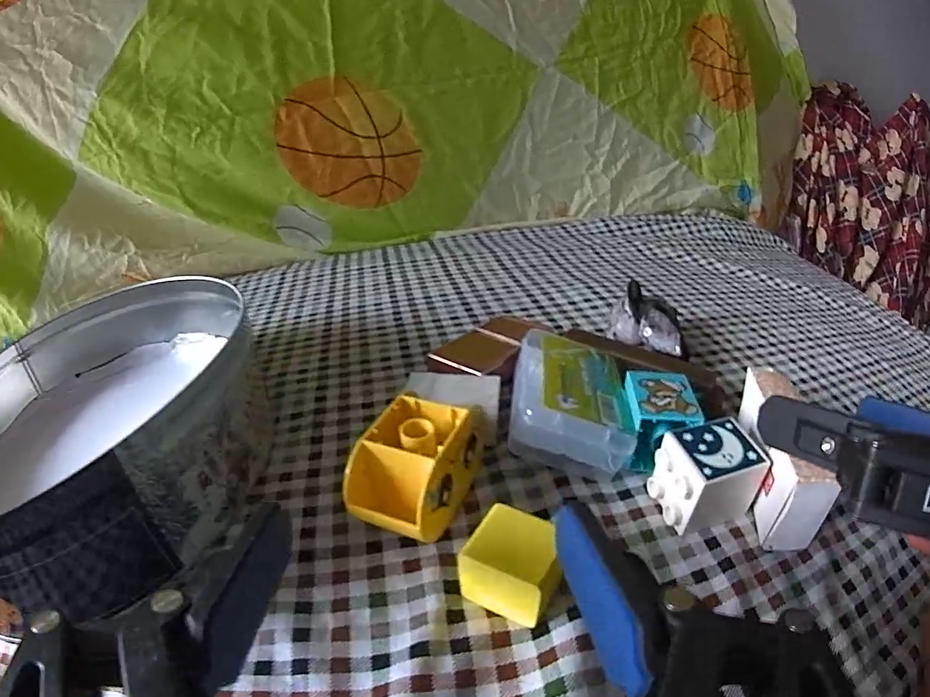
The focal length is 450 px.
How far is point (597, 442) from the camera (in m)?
0.17
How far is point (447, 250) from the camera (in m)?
0.48
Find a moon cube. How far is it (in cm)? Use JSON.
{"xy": [710, 472], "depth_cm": 14.3}
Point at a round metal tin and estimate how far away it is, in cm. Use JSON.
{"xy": [65, 420], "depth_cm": 26.3}
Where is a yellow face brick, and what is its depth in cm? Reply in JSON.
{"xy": [413, 472], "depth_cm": 15.6}
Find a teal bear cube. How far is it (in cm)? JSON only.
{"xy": [662, 401], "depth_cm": 18.1}
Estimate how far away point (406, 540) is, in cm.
17.4
